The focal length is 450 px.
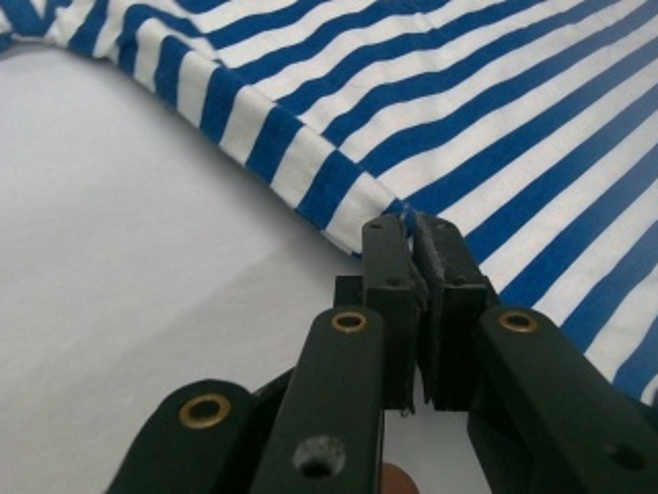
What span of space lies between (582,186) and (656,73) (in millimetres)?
97

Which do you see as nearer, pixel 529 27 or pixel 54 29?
pixel 54 29

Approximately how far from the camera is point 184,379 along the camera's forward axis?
103 mm

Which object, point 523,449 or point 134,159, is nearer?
point 523,449

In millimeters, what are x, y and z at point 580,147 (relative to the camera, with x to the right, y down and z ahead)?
(94, -37, 160)

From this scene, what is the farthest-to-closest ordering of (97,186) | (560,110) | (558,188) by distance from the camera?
(560,110) > (558,188) > (97,186)

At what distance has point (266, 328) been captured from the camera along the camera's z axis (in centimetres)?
11.1

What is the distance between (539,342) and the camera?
6.5 cm

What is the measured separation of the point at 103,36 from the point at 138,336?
0.10 m

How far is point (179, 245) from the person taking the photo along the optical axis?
0.390 feet

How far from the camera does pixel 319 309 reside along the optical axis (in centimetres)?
11.5

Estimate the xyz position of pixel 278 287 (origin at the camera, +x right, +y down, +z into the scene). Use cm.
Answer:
(-1.3, 1.0, 11.7)

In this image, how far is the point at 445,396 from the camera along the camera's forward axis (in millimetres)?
82

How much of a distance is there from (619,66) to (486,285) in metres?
0.18

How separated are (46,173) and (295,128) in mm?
69

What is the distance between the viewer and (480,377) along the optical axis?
0.247ft

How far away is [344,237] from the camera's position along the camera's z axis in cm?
11.3

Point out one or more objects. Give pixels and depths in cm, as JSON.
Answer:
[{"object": "striped cloth", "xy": [377, 200], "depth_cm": 11.0}]
